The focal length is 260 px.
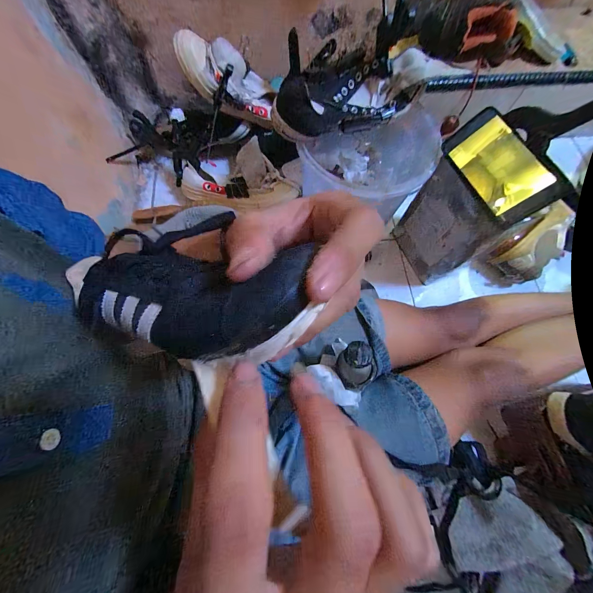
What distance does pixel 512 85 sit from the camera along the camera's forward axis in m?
0.614

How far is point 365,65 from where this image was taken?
0.445 meters

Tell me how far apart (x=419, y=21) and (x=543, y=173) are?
1.698ft

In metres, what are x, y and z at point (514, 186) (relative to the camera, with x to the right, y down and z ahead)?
(0.309, -0.156, 0.369)

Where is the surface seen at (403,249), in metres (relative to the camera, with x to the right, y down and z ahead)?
(0.261, -0.115, 0.637)

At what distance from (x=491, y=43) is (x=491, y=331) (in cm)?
60.4

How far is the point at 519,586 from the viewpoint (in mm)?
374

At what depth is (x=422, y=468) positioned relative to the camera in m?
0.453

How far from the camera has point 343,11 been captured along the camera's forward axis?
581mm

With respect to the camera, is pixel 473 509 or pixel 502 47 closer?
pixel 473 509

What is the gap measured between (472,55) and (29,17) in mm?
827

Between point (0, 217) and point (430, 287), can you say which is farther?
point (430, 287)

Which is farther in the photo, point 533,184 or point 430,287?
point 430,287

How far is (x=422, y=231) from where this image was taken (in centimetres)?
57.5

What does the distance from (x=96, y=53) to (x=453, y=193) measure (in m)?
0.765

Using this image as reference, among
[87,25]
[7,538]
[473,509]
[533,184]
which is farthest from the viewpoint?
[87,25]

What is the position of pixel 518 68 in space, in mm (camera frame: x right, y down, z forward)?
(520, -534, 611)

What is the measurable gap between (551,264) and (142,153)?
105.7cm

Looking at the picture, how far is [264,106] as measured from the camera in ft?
1.983

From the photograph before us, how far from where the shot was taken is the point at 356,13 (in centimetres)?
58.9

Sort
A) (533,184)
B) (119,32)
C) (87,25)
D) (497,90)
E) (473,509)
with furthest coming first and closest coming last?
(497,90) → (119,32) → (87,25) → (473,509) → (533,184)

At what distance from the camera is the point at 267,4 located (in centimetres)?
65.4

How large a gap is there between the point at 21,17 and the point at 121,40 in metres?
0.203
